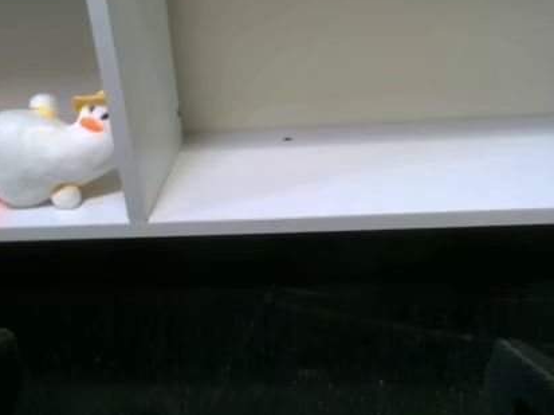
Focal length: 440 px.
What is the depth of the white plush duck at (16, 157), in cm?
34.7
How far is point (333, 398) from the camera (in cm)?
28.2
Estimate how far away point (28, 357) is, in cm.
33.1
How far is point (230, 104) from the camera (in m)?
0.475
